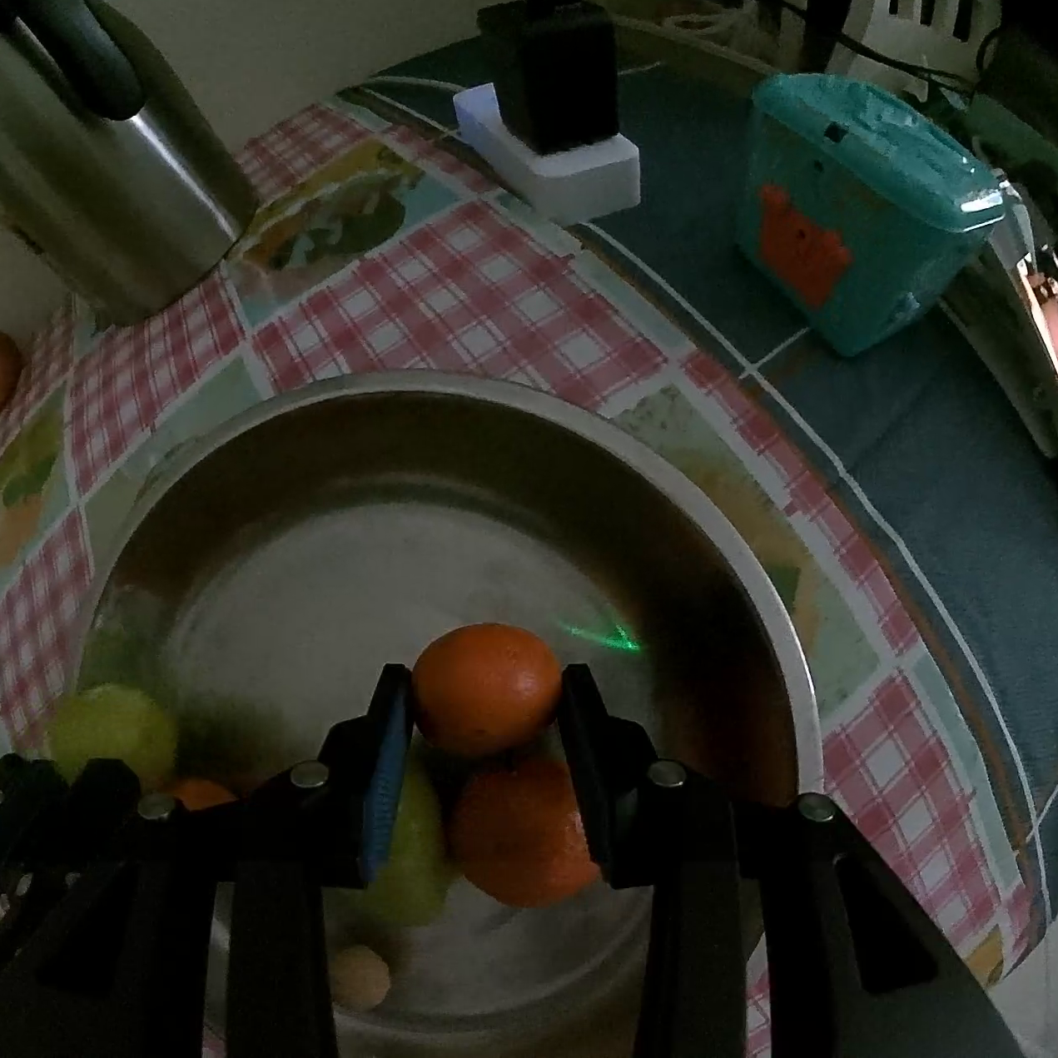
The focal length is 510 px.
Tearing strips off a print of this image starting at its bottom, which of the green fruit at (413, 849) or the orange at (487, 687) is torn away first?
the green fruit
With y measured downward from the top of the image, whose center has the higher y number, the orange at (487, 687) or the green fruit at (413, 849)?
the green fruit
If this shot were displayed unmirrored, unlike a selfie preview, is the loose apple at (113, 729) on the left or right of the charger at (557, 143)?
left
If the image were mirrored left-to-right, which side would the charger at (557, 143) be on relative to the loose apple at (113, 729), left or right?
left
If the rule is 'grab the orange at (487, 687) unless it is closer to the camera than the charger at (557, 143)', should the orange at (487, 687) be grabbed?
no
